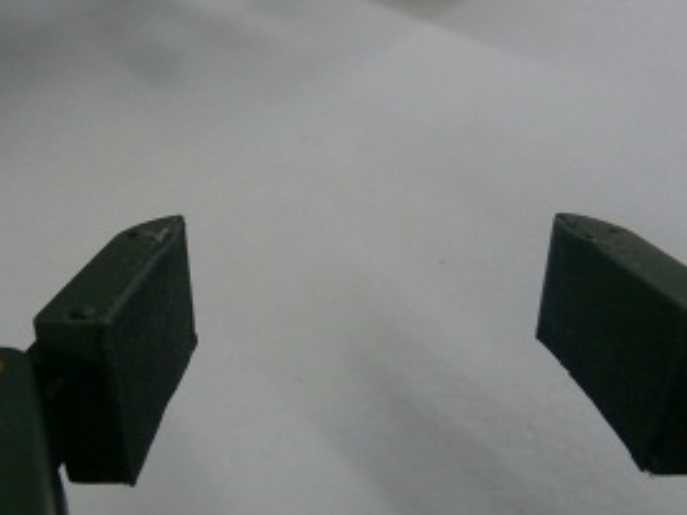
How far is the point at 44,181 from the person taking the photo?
0.238 m

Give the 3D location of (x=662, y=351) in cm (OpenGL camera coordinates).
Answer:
(4.4, -1.3, -7.6)

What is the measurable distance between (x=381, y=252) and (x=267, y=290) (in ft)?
0.135

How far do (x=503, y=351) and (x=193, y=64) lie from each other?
0.206 meters

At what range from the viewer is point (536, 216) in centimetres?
18.9

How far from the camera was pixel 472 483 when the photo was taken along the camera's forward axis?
0.142 meters

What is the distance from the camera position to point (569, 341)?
9.8 centimetres

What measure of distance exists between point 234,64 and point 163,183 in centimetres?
8.0

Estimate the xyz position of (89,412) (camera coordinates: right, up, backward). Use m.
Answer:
(-0.034, -0.021, -0.072)

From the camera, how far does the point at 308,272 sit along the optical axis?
190 millimetres

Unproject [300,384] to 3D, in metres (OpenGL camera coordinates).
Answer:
(-0.013, -0.038, -0.165)

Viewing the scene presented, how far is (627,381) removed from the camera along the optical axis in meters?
0.084

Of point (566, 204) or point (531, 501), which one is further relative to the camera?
point (566, 204)

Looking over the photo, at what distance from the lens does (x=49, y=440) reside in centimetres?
6.0

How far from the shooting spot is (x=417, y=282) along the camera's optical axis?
0.181 meters

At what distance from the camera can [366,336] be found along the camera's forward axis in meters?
0.172

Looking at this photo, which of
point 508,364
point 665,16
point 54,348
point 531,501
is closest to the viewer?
point 54,348

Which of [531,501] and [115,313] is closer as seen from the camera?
[115,313]

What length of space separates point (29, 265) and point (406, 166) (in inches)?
5.96

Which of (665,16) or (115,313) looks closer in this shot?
(115,313)

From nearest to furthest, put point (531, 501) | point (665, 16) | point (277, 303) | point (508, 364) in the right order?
point (531, 501), point (508, 364), point (277, 303), point (665, 16)

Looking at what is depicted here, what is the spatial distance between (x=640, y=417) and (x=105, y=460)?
7.7cm

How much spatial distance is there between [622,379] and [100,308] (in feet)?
0.251
